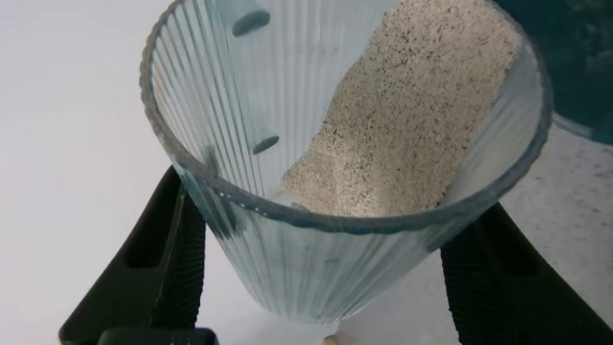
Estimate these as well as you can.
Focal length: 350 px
- estimated depth of the powder near <413, 113>: 125mm
- the teal bowl near <585, 49> depth (from camera): 174mm
- point <13, 172> vs point <13, 48> closest: Point <13, 48>
- farther-by point <112, 214> vs point <511, 310>: 406mm
- point <11, 59> depth estimate: 333mm
- depth offset point <542, 233> relative to point <562, 144>: 38mm
- measured distance the teal bowl near <585, 49> to the powder near <413, 113>: 114mm
